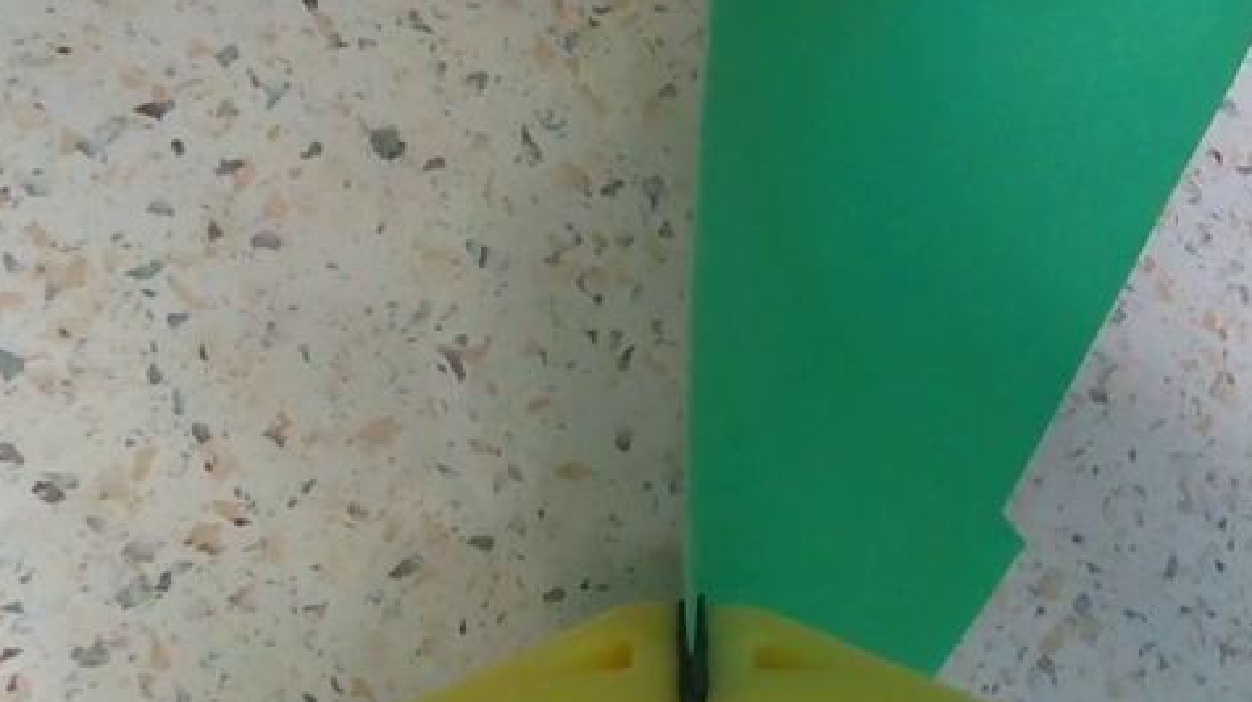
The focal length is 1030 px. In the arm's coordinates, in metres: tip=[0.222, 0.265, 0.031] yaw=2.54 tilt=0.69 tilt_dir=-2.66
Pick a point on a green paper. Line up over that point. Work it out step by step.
Green paper: pixel (948, 138)
Where the gripper would land: (620, 618)
Offset right in the picture: about 0.038 m
Offset up in the picture: about 0.055 m
Picture right, in the arm's axes = (cos(yaw), sin(yaw)) = (cos(2.54), sin(2.54)) = (-0.824, 0.566)
Picture up, in the arm's axes = (-sin(yaw), cos(yaw)) = (-0.566, -0.824)
Move = offset right * picture right + offset up * picture up = 0.038 * (-0.824, 0.566) + 0.055 * (-0.566, -0.824) = (-0.062, -0.024) m
Target = tip + move = (0.222, 0.265) + (-0.062, -0.024) = (0.160, 0.241) m
Length of the move = sqrt((-0.062)^2 + (-0.024)^2) = 0.066 m
Lined up already (within 0.02 m)? 0.066 >= 0.02, so no
